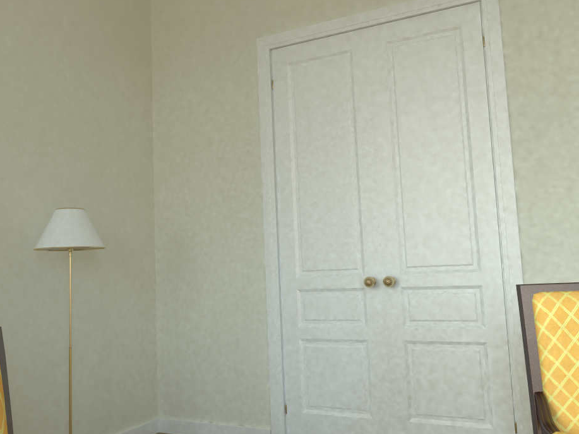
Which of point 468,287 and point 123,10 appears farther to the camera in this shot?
point 123,10

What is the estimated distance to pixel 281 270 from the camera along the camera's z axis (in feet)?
12.6

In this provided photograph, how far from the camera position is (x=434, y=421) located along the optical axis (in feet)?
11.0

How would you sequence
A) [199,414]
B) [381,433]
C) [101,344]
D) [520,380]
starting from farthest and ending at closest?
[199,414]
[101,344]
[381,433]
[520,380]

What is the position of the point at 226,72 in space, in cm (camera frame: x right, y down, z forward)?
(-46, -107, 412)

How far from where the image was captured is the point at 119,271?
3921 mm

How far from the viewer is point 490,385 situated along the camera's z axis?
3233 mm

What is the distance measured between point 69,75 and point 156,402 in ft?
7.95

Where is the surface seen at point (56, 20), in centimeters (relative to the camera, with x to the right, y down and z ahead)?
(-150, -127, 356)

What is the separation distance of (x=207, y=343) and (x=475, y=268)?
193 centimetres

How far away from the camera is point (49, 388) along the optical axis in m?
3.31

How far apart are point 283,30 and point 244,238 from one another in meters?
1.50

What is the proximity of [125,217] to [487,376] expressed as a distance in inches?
103

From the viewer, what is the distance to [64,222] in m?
3.03

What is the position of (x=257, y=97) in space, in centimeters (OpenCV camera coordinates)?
(-23, -86, 400)

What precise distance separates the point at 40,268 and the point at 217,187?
134 centimetres

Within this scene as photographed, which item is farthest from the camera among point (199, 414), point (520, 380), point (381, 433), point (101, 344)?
point (199, 414)

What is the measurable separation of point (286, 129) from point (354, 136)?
0.50m

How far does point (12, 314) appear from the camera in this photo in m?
3.12

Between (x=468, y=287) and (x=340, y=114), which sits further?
(x=340, y=114)

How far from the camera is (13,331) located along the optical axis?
10.2 ft

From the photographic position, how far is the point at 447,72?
345cm
